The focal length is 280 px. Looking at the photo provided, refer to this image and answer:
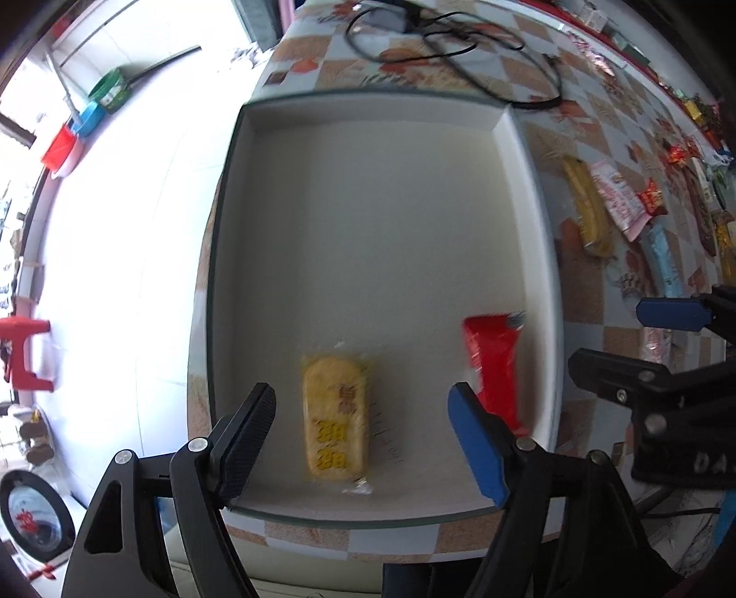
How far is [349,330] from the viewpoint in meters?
0.173

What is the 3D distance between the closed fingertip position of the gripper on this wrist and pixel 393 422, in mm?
53

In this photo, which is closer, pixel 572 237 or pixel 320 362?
pixel 320 362

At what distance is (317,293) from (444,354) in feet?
0.289

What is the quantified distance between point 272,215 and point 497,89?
0.831ft

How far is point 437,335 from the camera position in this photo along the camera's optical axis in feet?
0.565

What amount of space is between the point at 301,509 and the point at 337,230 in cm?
18.2

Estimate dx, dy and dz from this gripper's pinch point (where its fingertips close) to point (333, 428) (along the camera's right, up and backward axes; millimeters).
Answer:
(-17, -31, -23)

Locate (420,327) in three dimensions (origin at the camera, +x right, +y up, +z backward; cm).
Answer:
(3.6, -0.9, -17.3)

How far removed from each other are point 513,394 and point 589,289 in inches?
4.63

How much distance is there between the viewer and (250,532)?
160 mm

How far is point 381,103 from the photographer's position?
0.559ft

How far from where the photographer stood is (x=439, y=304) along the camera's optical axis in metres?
0.174

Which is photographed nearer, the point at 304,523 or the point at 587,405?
the point at 304,523

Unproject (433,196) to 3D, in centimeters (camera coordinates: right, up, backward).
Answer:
(4.9, 8.1, -18.1)

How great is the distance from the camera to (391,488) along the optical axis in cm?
16.3

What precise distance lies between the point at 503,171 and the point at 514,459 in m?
0.205

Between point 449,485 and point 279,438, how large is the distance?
0.392 ft

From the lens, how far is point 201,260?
0.605 feet

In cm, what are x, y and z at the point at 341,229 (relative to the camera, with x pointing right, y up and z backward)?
(-1.4, 5.5, -17.9)

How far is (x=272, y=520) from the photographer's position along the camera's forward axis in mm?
134

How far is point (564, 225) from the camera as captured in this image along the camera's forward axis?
180 mm

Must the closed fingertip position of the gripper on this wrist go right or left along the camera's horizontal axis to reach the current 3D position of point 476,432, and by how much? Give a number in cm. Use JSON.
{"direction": "right", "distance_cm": 3.7}

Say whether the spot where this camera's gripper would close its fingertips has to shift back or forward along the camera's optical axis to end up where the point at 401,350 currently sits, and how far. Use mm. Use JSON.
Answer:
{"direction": "forward", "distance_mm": 41}

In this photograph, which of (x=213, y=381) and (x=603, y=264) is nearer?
(x=213, y=381)
